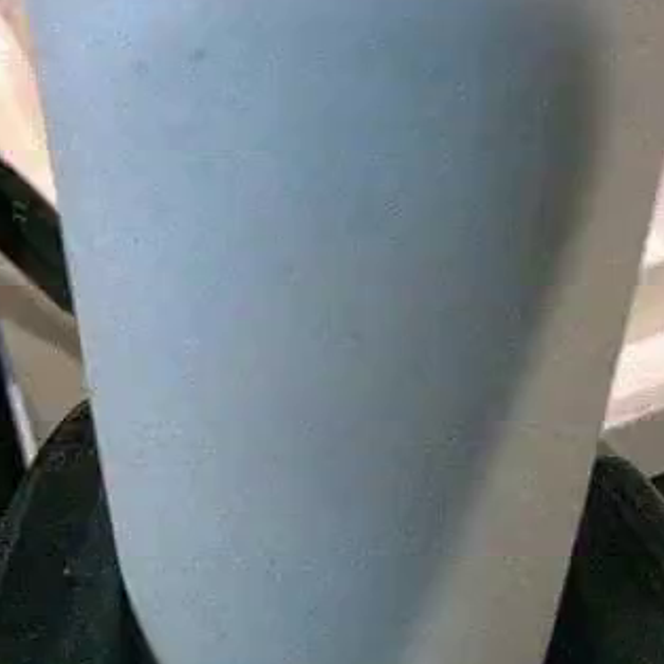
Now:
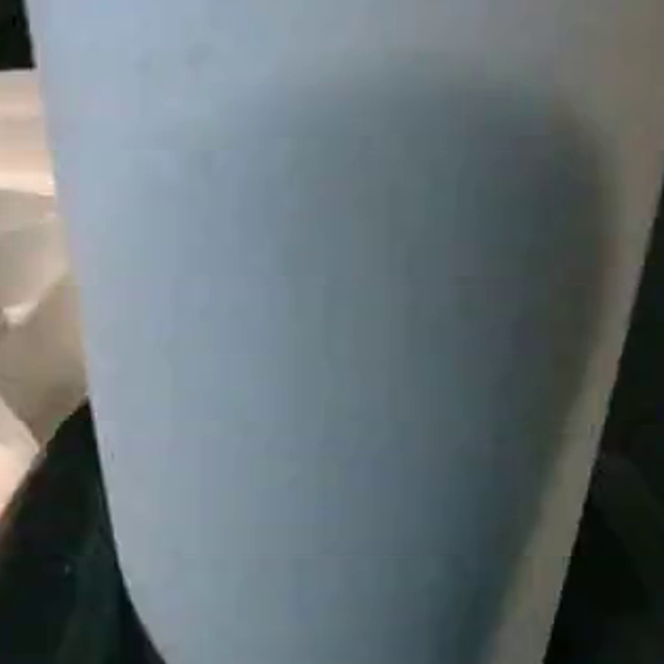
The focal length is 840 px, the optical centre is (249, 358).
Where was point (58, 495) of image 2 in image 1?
on the gripper
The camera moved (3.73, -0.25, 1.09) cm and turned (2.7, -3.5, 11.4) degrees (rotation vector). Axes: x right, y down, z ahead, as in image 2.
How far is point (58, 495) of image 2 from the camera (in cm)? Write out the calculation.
Match in image 1: it moves with the camera, so can't triangulate
Depth by eye ≈ 7.3 cm
